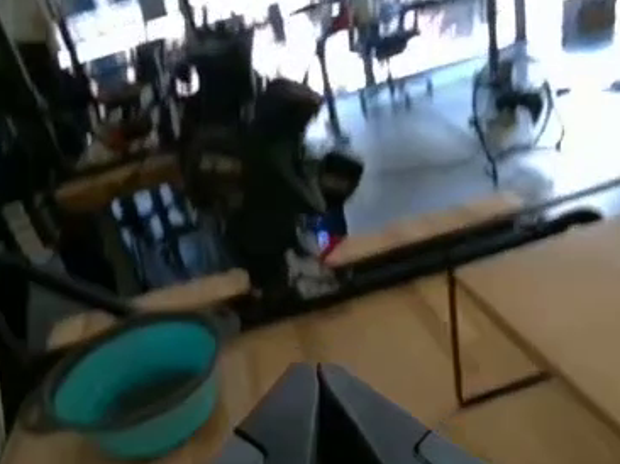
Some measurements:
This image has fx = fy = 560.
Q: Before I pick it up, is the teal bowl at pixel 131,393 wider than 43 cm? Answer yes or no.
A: No
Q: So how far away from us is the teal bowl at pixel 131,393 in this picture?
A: Roughly 66.5 cm
